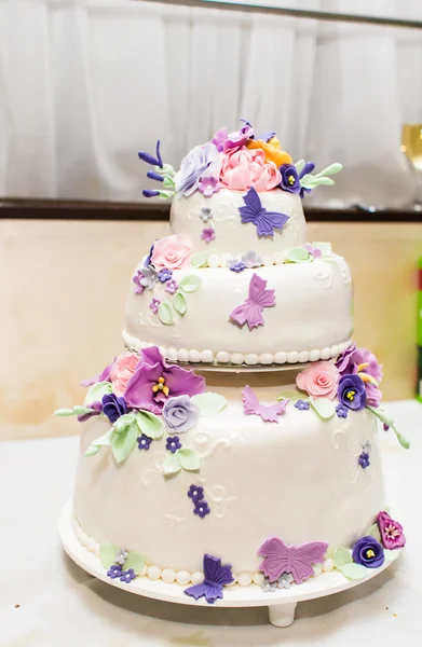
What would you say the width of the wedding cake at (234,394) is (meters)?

roughly 0.327 metres

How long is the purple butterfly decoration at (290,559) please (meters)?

roughly 0.063 metres

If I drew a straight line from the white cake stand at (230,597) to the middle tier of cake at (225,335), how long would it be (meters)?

roughly 0.256 metres

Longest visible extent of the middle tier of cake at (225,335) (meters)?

roughly 0.230 metres

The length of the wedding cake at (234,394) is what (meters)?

roughly 0.482 metres

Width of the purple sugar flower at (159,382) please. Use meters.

roughly 0.077 metres

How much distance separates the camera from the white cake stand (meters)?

roughly 0.947 metres

